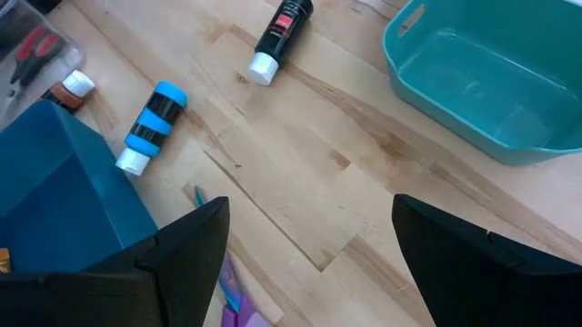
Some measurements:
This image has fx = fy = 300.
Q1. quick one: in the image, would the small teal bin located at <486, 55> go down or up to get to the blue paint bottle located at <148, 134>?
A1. Down.

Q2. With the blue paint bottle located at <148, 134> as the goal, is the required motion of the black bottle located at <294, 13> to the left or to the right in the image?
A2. Left.

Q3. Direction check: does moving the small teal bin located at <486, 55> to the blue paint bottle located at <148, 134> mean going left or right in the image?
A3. Left.

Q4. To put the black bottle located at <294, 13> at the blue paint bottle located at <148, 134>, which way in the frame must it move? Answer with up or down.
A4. Down.

